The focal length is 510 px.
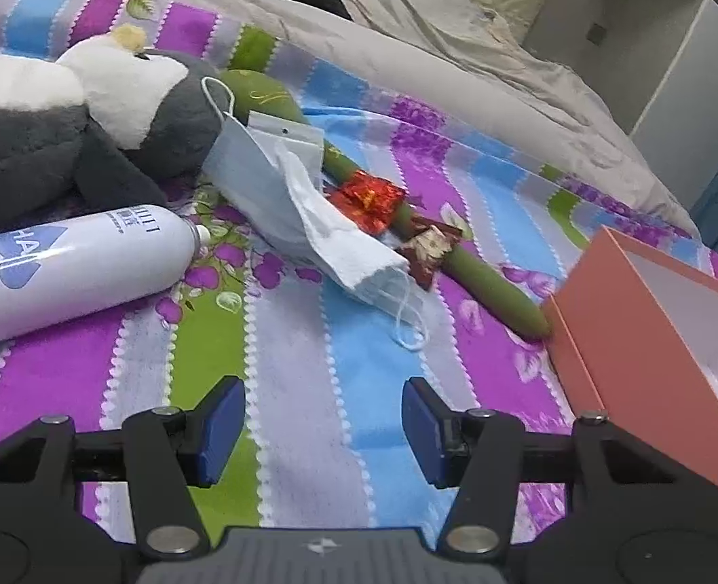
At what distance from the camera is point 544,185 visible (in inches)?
27.00

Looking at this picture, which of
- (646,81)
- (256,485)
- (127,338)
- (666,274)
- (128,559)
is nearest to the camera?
(128,559)

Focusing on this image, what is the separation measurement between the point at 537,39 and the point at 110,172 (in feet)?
7.049

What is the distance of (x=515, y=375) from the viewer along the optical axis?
16.32 inches

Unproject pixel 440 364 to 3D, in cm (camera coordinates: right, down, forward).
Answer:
(6.3, 5.6, 38.6)

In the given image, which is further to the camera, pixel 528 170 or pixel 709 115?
pixel 709 115

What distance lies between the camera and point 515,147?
717 mm

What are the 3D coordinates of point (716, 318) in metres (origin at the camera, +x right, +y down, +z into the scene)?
(0.452, 0.039, 0.524)

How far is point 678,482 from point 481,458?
3.7 cm

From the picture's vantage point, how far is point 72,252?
9.98 inches

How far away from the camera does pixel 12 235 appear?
23.7cm

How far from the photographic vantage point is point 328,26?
68.2 cm

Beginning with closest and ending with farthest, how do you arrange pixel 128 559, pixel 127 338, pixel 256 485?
pixel 128 559
pixel 256 485
pixel 127 338

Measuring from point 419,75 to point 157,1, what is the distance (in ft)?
1.220

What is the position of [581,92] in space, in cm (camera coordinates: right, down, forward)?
(62.1, -53.8, 122.9)

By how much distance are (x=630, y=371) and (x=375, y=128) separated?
16.17 inches

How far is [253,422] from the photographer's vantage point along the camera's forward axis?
0.913 feet

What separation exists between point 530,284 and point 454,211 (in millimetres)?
120

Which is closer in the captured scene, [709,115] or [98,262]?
[98,262]

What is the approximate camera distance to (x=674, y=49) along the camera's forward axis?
161.2 cm

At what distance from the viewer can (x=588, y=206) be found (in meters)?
0.716

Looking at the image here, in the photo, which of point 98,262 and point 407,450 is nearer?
point 98,262

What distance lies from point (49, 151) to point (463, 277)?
360 millimetres
